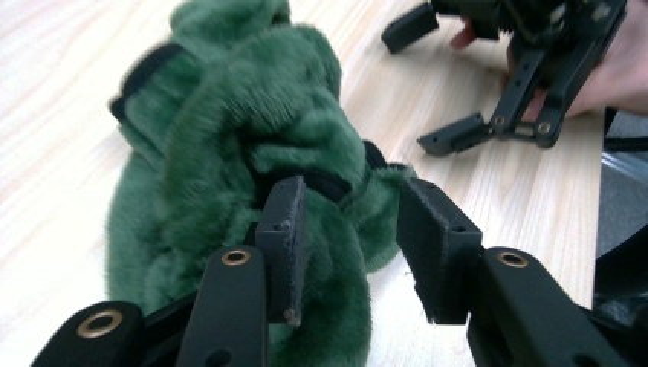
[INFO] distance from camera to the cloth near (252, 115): 13.2 cm
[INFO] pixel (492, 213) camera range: 21.2 cm
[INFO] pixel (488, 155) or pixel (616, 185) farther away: pixel (616, 185)
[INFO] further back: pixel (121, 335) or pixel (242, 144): pixel (242, 144)
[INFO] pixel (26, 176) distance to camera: 17.5 cm
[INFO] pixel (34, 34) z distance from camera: 21.7 cm
